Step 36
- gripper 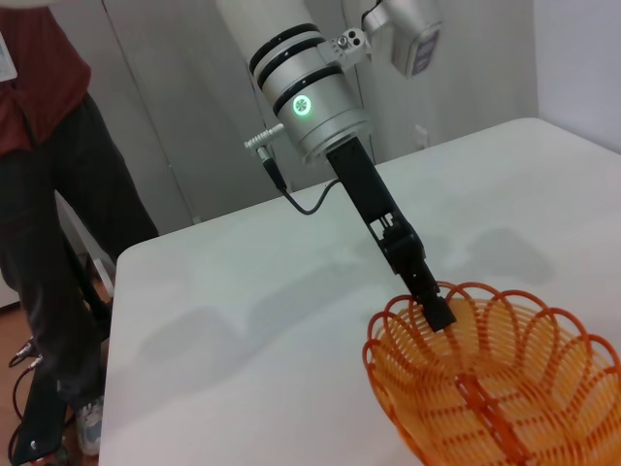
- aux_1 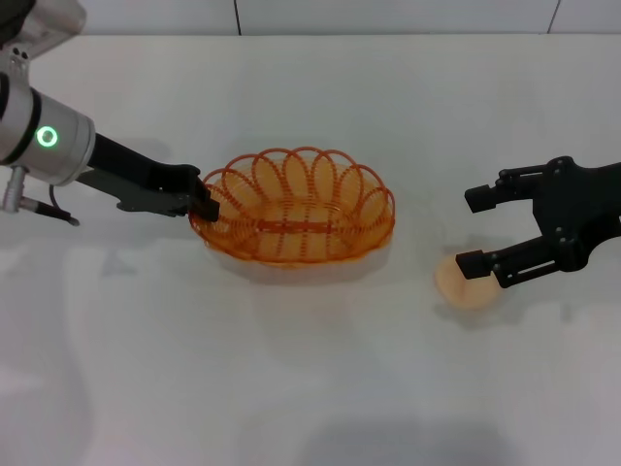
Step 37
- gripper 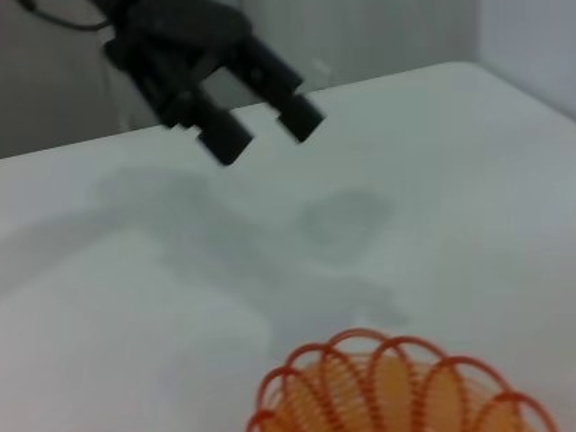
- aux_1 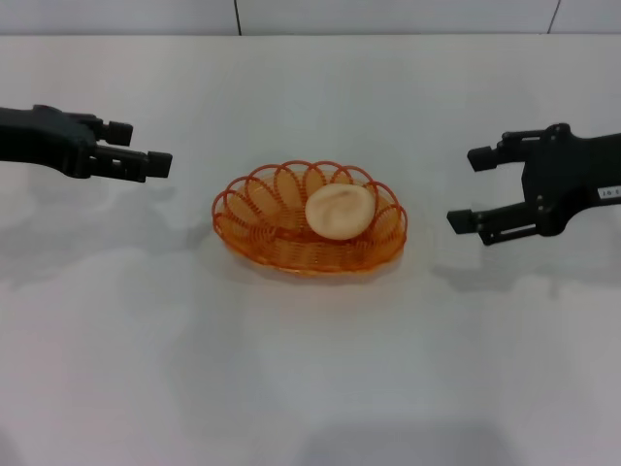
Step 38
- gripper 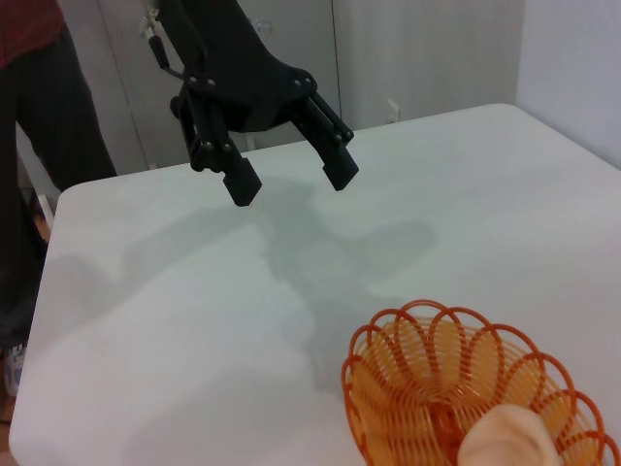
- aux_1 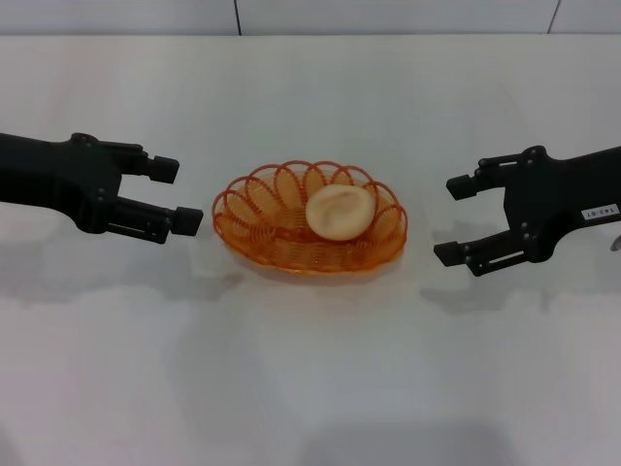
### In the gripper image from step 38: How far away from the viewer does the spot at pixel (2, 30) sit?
Along the camera's viewing axis, the spot at pixel (2, 30) is 107.5 cm out.

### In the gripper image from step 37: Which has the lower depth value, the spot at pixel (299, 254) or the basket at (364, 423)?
Comparing how far the spot at pixel (299, 254) and the basket at (364, 423) are from the camera, the nearer is the basket at (364, 423).

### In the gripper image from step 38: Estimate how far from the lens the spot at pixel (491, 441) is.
Measured from the camera, the spot at pixel (491, 441) is 31.9 cm away.

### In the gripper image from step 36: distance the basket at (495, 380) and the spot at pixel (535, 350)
The basket at (495, 380) and the spot at pixel (535, 350) are 3.5 cm apart.

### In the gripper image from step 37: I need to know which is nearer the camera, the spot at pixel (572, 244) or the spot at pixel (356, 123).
Looking at the spot at pixel (572, 244) and the spot at pixel (356, 123), the camera sits closer to the spot at pixel (572, 244).

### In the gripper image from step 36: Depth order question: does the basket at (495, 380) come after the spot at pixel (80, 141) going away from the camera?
no

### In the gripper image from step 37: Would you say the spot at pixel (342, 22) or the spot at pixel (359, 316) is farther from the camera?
Between the spot at pixel (342, 22) and the spot at pixel (359, 316), the object deeper in the scene is the spot at pixel (342, 22).

